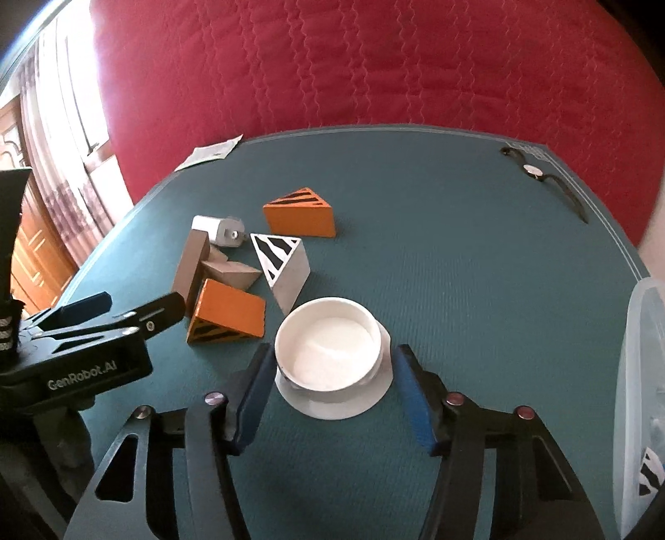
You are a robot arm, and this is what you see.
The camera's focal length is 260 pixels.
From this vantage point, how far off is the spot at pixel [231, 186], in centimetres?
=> ~31.2 centimetres
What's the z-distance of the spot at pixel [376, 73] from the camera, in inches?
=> ~13.6 inches
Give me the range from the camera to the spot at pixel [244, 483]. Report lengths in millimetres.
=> ~92 millimetres
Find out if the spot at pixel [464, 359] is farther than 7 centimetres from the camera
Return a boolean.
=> true
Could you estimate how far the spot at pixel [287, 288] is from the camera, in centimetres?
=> ~15.2 centimetres
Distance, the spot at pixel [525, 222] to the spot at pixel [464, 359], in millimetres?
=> ~159 millimetres
